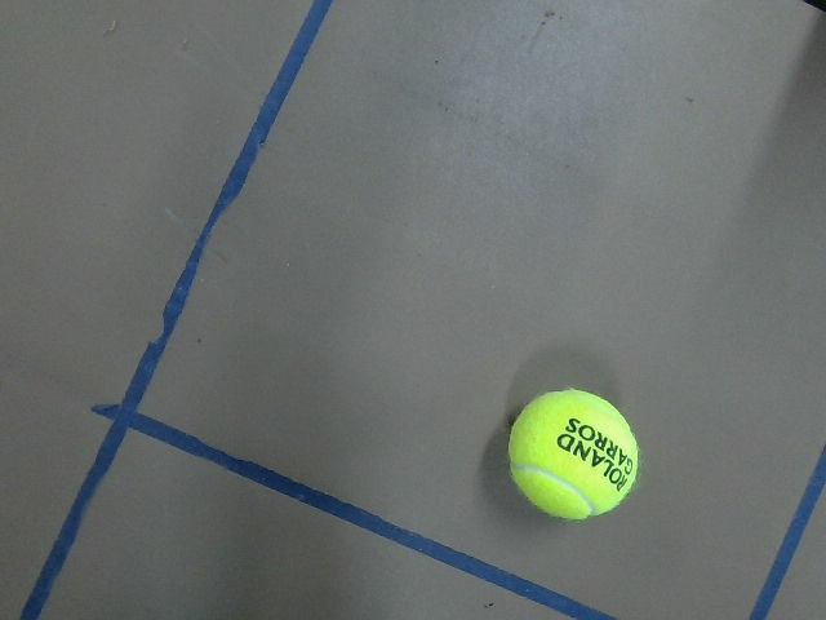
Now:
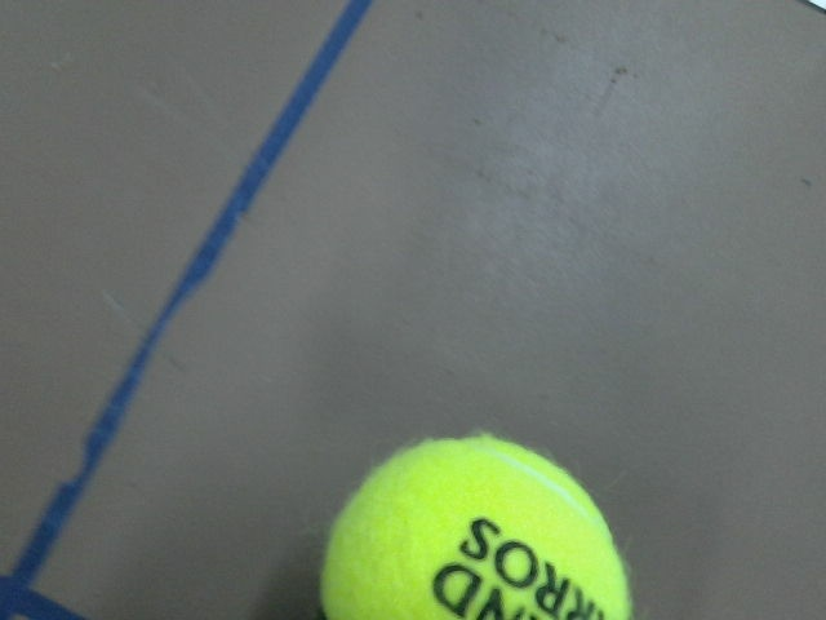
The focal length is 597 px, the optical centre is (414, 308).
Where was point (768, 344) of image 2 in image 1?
[653, 226]
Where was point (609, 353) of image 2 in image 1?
[536, 237]
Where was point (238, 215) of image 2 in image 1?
[257, 143]
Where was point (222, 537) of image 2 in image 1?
[266, 374]
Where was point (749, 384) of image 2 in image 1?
[637, 256]
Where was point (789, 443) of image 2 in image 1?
[664, 297]
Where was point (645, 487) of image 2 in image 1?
[560, 331]
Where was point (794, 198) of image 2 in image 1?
[680, 113]
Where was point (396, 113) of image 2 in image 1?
[373, 56]
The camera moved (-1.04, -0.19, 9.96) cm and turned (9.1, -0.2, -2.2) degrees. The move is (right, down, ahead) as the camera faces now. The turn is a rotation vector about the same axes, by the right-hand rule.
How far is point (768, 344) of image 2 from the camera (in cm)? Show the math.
Same point in image 1: (653, 226)
Lens distortion: small
With the camera's turn undone = (653, 226) rotated by (-9.1, 0.2, 2.2) degrees = (655, 330)
Shift in x = 655 - 768 = -113 px
Pixels from centre = 655 - 414 = 241 px
Depth = (focal length * move right - pixels from centre * move ahead) / shift = (597 * (-1.04) - 241 * 9.96) / (-113) = (-620.88 - 2400.36) / (-113) = -3021.24 / (-113) = 26.7 cm
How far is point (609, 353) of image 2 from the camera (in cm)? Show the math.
Same point in image 1: (536, 237)
Lens distortion: small
With the camera's turn undone = (536, 237) rotated by (-9.1, 0.2, 2.2) degrees = (538, 337)
Shift in x = 538 - 609 = -71 px
Pixels from centre = 538 - 414 = 124 px
Depth = (focal length * move right - pixels from centre * move ahead) / shift = (597 * (-1.04) - 124 * 9.96) / (-71) = (-620.88 - 1235.04) / (-71) = -1855.92 / (-71) = 26.1 cm
